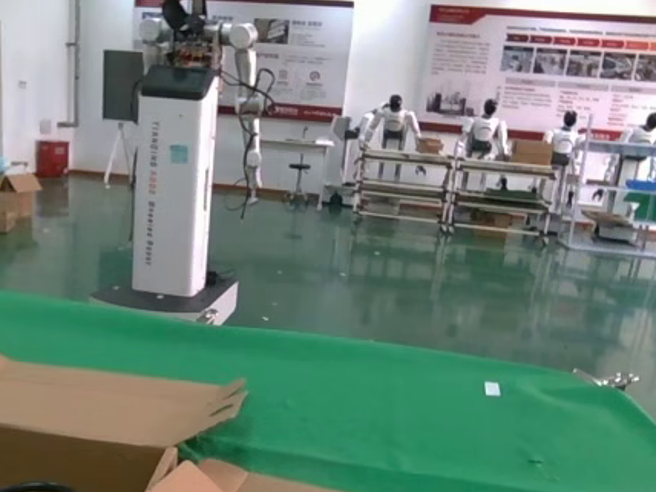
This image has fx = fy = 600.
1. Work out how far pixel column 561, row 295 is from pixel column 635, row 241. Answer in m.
2.36
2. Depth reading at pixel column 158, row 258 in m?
2.53
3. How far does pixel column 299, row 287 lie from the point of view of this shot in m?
3.86
